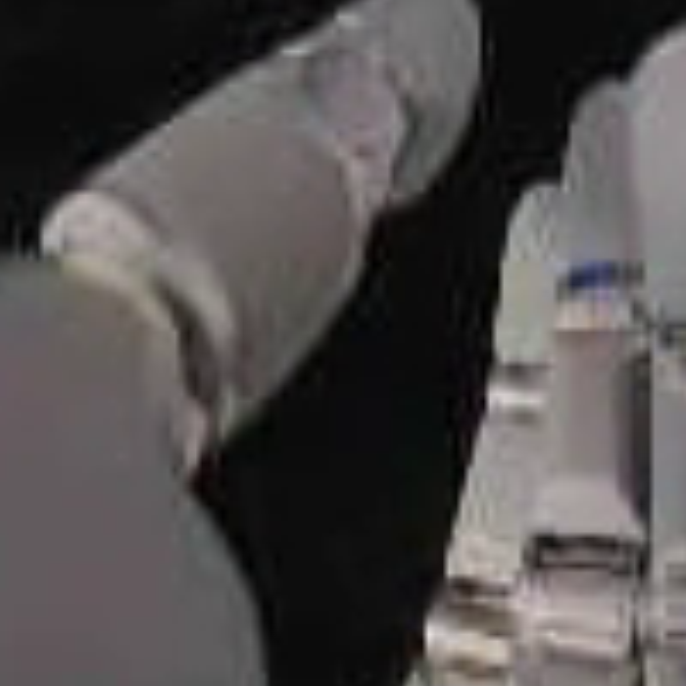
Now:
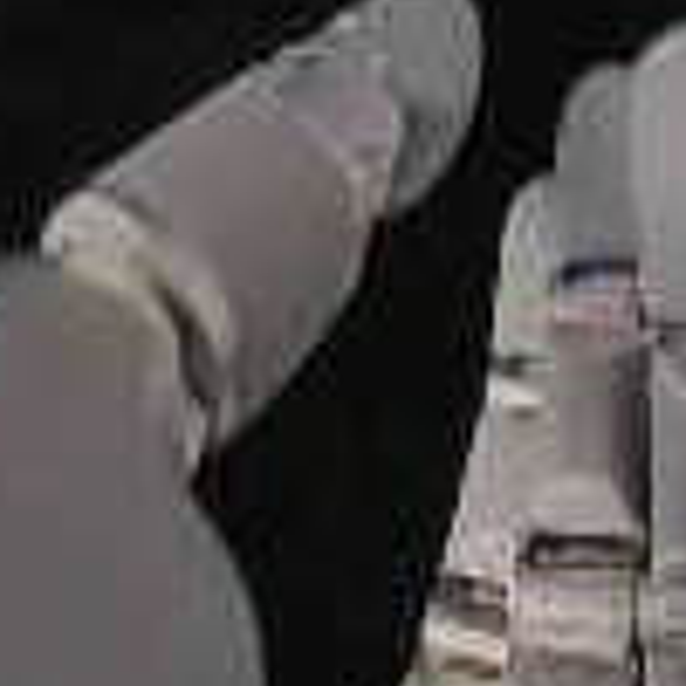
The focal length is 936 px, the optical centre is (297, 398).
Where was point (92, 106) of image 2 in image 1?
[129, 50]
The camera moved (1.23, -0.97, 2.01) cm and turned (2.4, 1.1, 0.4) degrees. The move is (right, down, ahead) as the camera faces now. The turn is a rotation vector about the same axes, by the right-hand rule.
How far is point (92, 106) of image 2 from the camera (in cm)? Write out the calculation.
Match in image 1: (129, 50)
Lens distortion: too large to triangulate
Depth ≈ 83.6 cm
